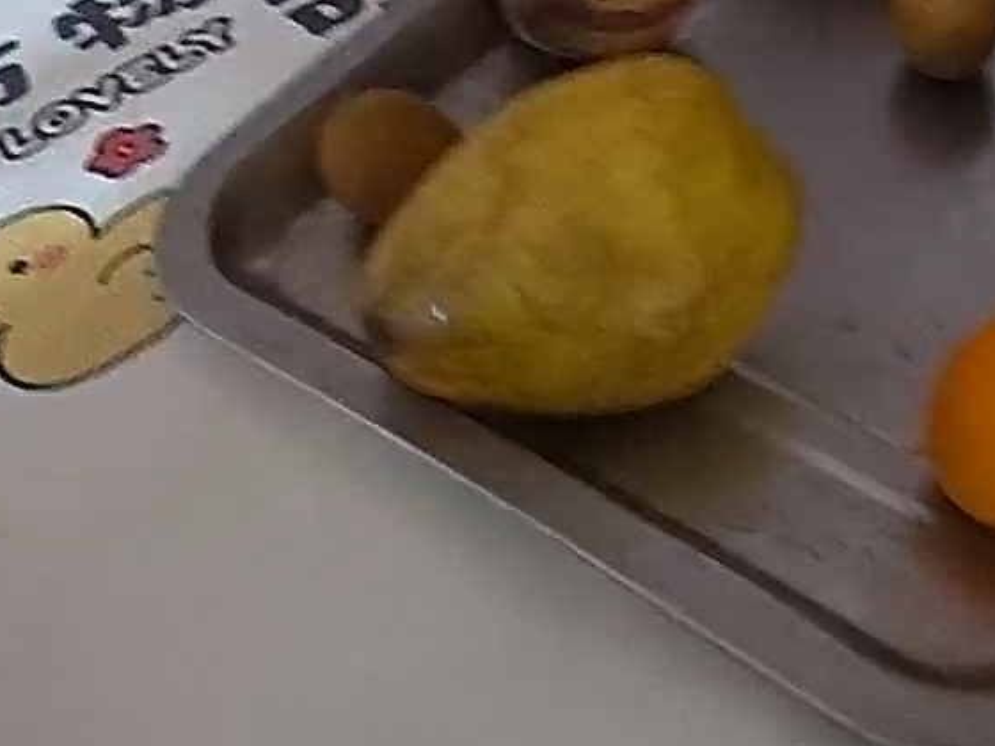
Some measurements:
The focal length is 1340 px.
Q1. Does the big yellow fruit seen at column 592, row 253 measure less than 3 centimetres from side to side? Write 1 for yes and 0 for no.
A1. 0

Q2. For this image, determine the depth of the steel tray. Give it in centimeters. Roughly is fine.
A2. ~21 centimetres.

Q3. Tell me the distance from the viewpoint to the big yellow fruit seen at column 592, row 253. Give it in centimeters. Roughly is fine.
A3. ~19 centimetres.

